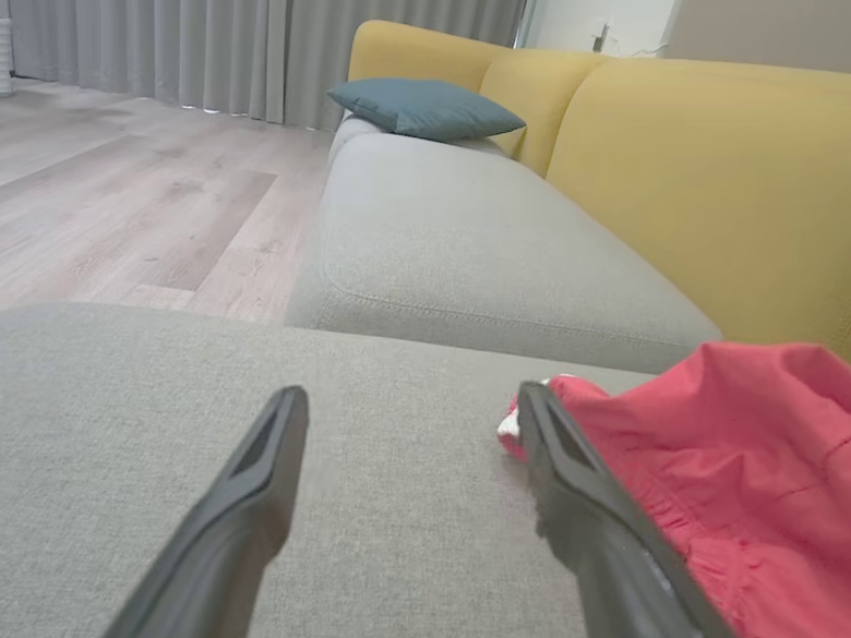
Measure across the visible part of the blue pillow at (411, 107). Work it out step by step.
Physical size ≈ 62.7 cm
Endpoints: (331, 97), (523, 121)
Size in the image = √((523 - 331)² + (121 - 97)²) = 193 px
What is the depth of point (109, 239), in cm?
137.6
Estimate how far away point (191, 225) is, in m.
1.569
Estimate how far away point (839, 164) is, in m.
0.611
